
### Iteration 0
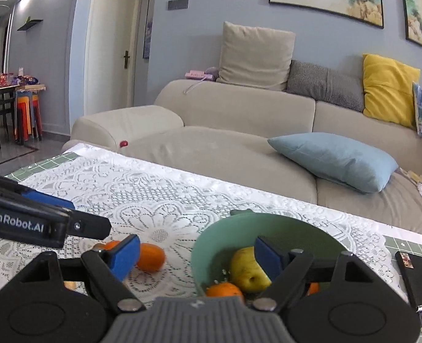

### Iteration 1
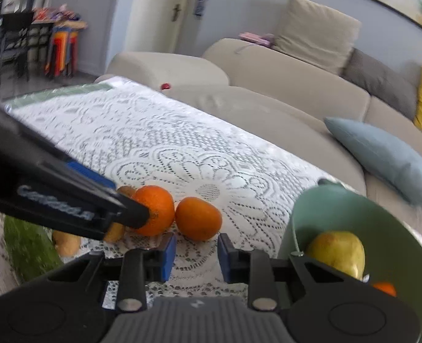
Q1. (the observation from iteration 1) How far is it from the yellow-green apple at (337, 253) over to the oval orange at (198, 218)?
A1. About 12.5 cm.

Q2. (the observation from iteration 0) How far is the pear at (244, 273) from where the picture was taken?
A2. About 24.6 cm.

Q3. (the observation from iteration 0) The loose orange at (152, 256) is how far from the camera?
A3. About 27.7 cm.

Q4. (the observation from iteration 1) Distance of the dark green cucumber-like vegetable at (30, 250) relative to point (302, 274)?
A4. About 15.8 cm.

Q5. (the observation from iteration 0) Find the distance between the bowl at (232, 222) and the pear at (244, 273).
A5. About 7.0 cm.

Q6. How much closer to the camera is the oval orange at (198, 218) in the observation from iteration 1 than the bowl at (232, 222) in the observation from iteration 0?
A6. 9.5 cm.

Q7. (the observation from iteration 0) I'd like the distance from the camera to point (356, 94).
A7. About 108.8 cm.

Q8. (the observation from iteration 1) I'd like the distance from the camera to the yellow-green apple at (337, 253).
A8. About 16.4 cm.

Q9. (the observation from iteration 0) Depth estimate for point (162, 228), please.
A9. About 38.1 cm.

